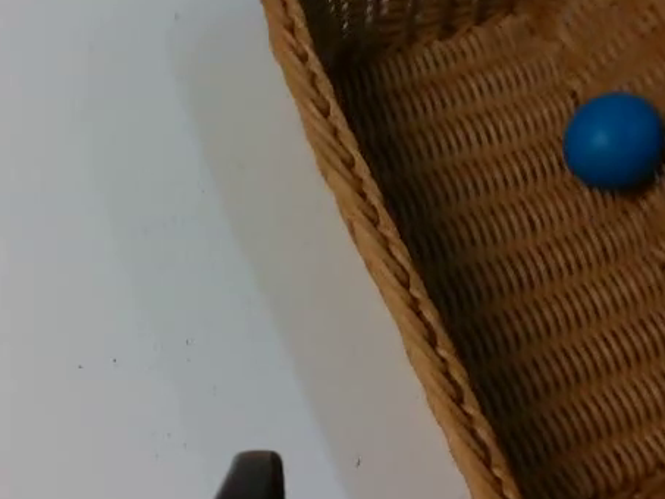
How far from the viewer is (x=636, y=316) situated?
426mm

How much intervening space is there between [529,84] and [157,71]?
0.188 metres

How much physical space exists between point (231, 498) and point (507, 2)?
0.415 m

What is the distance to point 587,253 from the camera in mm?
435

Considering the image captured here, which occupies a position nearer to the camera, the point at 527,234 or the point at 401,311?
the point at 401,311

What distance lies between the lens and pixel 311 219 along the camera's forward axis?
417 mm

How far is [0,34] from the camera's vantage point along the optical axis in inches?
16.39

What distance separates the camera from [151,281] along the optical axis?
387mm

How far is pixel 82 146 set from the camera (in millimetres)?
405

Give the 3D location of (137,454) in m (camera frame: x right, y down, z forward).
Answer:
(-0.078, 0.082, 0.356)

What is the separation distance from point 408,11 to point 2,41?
0.193m

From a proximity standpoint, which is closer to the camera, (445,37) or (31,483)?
(31,483)

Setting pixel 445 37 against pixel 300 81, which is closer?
pixel 300 81

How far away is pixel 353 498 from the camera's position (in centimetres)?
36.9

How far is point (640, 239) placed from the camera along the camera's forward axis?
0.444 meters

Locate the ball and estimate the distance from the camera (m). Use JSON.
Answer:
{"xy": [614, 141], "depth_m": 0.415}

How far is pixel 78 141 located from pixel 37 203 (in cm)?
3.5

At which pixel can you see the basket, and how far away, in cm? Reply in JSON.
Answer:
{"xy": [513, 256], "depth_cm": 42.6}

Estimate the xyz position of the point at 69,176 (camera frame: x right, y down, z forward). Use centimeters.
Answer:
(-11.7, -3.2, 39.7)
